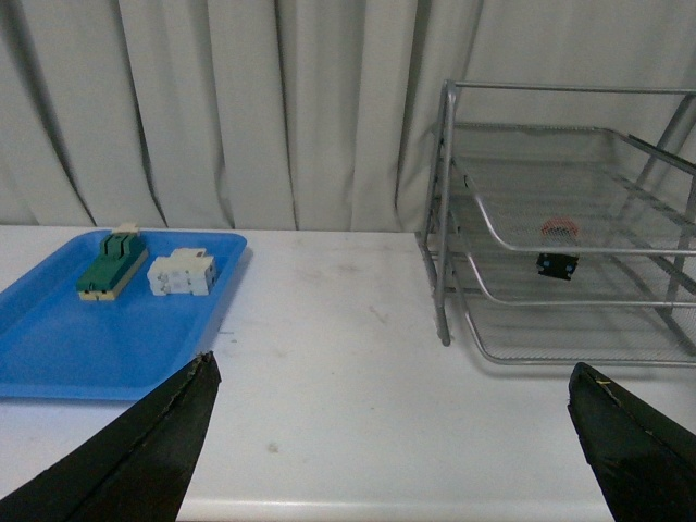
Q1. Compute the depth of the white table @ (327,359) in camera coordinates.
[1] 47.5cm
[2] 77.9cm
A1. [1] 47.5cm

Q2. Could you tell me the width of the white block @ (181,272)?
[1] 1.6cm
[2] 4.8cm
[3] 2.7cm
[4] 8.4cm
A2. [4] 8.4cm

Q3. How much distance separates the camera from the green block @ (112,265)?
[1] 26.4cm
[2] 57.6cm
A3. [2] 57.6cm

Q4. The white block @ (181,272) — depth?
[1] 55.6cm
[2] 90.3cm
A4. [1] 55.6cm

